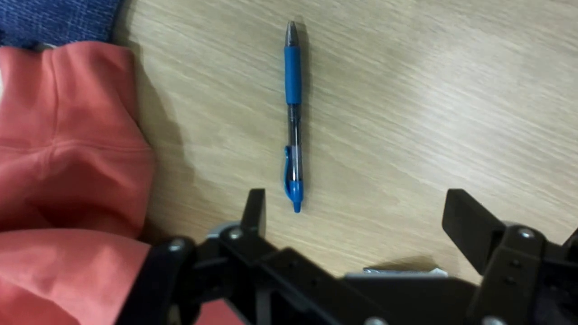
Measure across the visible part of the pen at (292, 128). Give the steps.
Physical size: about 14.0 cm
Endpoints: (290, 21), (294, 210)
Apparent size = sqrt((294 - 290)^2 + (210 - 21)^2) = 189 px
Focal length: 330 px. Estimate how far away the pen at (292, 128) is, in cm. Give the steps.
Distance from the camera = focal length * physical size / apparent size = 330 * 14.0 / 189 = 24.4 cm
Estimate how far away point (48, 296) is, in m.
0.21
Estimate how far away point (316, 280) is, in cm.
8.6
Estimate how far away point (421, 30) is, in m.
0.22
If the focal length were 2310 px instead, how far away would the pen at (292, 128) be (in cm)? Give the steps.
Distance from the camera = focal length * physical size / apparent size = 2310 * 14.0 / 189 = 171.1 cm
